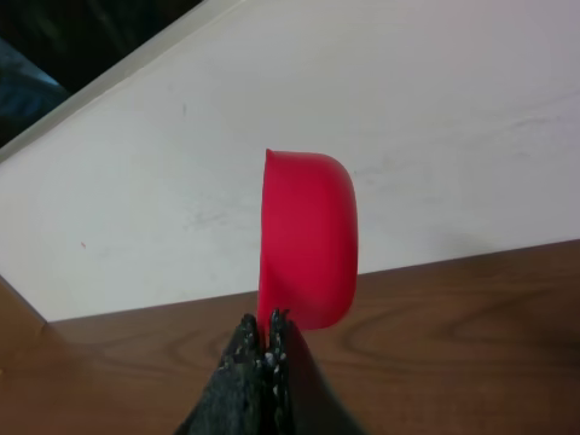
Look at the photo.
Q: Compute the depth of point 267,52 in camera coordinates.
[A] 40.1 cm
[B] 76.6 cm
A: [A] 40.1 cm
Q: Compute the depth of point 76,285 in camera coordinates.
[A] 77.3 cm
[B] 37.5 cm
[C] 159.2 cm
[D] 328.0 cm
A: [A] 77.3 cm
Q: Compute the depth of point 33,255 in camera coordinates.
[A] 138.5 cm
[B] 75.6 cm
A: [B] 75.6 cm
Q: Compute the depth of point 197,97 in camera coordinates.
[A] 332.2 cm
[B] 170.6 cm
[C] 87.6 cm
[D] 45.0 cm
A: [D] 45.0 cm
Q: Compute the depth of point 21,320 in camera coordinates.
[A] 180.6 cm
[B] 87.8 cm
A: [B] 87.8 cm
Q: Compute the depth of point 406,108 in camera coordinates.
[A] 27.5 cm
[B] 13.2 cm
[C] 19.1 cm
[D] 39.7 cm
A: [D] 39.7 cm
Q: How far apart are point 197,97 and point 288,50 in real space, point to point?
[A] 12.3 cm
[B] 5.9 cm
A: [A] 12.3 cm
